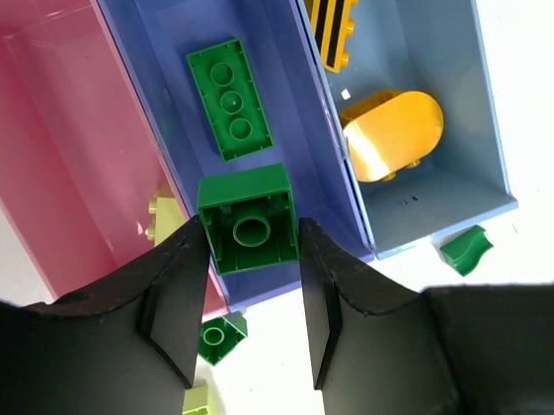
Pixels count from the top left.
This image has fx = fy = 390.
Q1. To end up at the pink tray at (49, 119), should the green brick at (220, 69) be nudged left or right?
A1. Left.

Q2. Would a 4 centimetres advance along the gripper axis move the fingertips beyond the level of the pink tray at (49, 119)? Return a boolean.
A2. False

